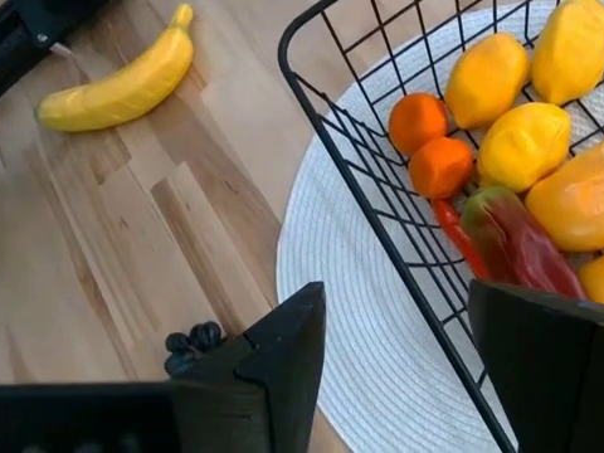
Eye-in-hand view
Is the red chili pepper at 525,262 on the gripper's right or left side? Right.
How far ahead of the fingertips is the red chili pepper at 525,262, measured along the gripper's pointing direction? ~0.117m.
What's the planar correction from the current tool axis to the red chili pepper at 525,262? Right: 0.084m / down: 0.046m.
